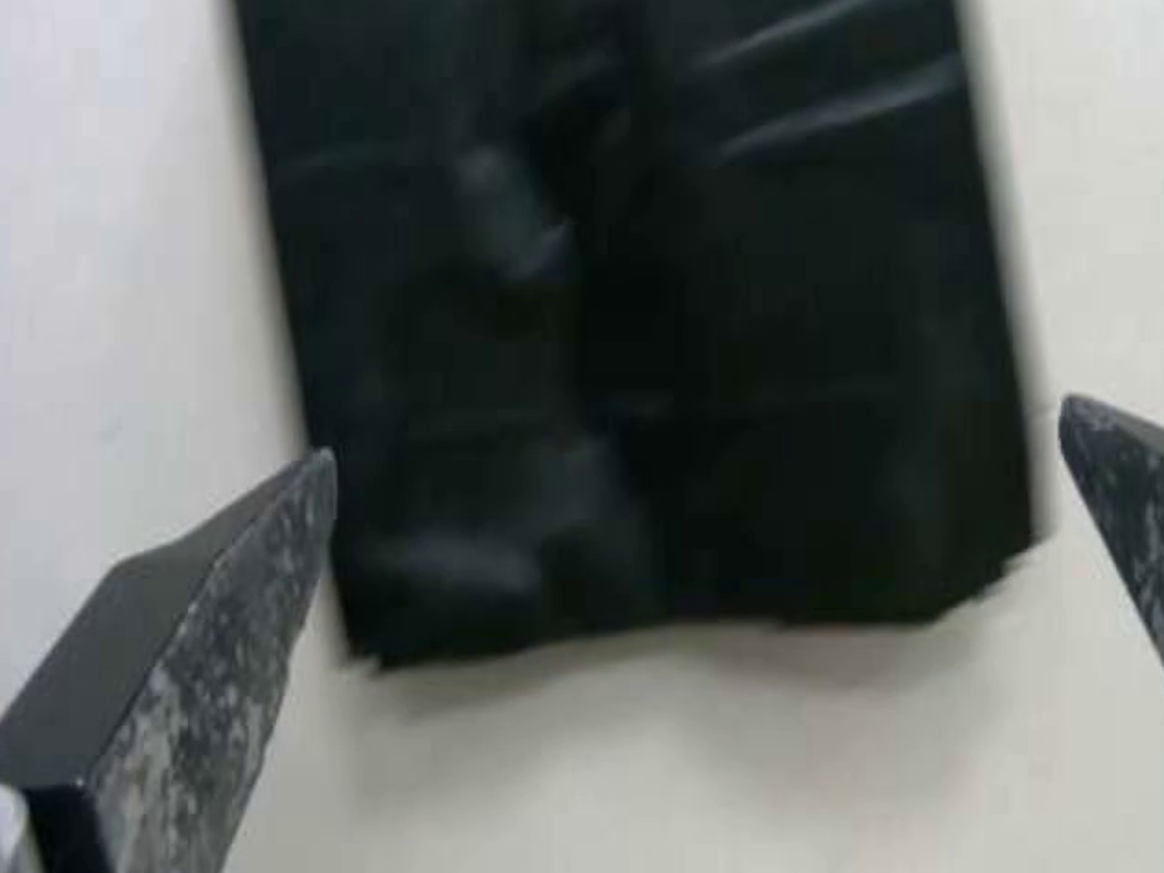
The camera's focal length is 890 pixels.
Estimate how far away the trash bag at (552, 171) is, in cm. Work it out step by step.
True size ≈ 29.0 cm
Endpoints: (272, 216), (970, 105)
Apparent size = √((970 − 272)² + (216 − 105)²) = 707 px
Distance = focal length × true size ÷ apparent size = 890 × 29.0 ÷ 707 = 36.5 cm
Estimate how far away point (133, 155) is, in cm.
46.6
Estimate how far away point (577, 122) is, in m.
0.36
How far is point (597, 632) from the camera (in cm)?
43.2
